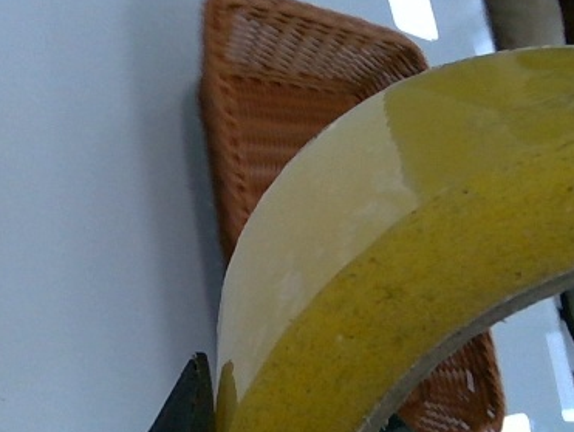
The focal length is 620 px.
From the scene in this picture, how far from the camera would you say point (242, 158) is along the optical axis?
384 mm

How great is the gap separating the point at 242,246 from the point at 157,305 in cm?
29.8

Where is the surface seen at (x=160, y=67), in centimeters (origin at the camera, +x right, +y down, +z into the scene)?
(-9.2, -10.8, 44.6)

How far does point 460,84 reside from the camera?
0.293 feet

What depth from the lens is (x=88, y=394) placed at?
0.34m

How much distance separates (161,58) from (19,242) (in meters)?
0.18

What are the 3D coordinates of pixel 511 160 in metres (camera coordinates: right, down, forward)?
(0.023, -0.006, 0.068)

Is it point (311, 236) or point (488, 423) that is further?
point (488, 423)

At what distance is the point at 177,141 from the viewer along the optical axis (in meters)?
0.44

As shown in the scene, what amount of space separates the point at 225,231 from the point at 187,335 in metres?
0.07

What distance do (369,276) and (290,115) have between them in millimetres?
449

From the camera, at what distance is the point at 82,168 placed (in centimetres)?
38.1

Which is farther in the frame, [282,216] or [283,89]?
[283,89]

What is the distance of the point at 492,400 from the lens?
48.9cm

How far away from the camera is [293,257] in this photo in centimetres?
8.0

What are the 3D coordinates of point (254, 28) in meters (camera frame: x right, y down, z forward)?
(-0.025, -0.136, 0.457)

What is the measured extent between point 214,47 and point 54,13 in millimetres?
110

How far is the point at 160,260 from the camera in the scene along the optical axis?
398mm

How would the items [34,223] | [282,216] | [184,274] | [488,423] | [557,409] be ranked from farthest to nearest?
[557,409]
[488,423]
[184,274]
[34,223]
[282,216]

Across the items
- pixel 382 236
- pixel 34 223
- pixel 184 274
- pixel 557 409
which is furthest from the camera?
pixel 557 409

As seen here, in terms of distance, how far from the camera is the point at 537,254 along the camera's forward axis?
7.0cm

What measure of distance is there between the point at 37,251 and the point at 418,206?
0.32 meters

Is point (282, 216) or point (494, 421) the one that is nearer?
point (282, 216)
